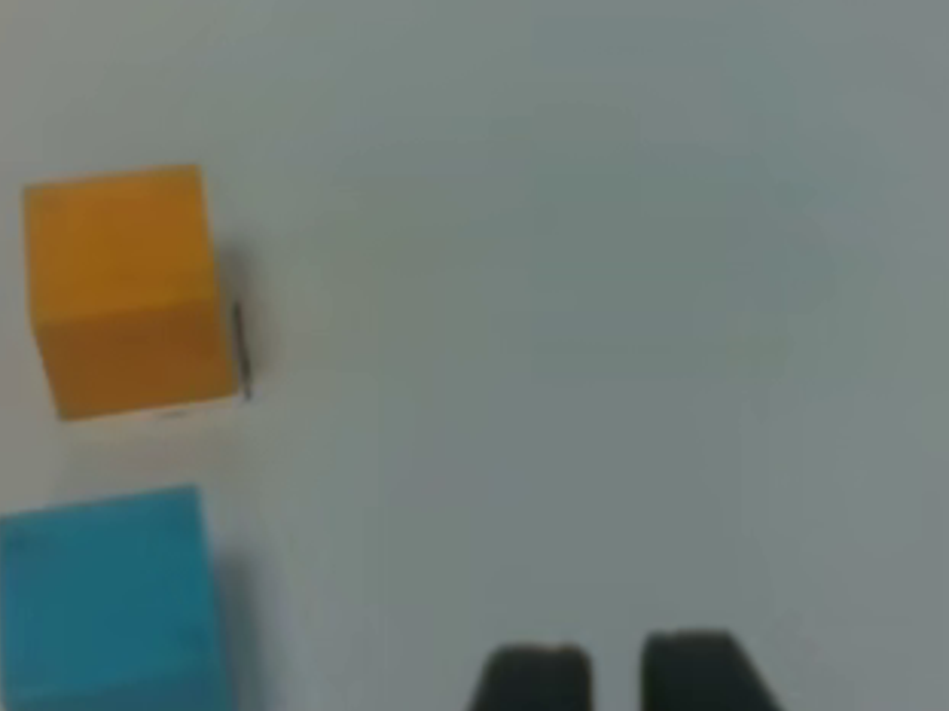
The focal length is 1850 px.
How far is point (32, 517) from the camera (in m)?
0.376
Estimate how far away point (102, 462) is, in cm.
43.1
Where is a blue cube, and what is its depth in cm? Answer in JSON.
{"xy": [108, 605], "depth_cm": 36.5}
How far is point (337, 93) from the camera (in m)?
0.510
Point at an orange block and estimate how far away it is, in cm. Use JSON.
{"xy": [126, 315], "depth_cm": 41.1}
